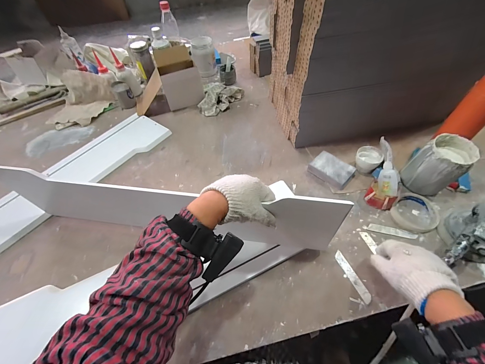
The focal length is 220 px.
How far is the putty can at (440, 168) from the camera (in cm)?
50.8
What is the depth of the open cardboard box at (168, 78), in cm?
78.2
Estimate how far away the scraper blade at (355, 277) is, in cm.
44.0
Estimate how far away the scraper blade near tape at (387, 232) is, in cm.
49.1
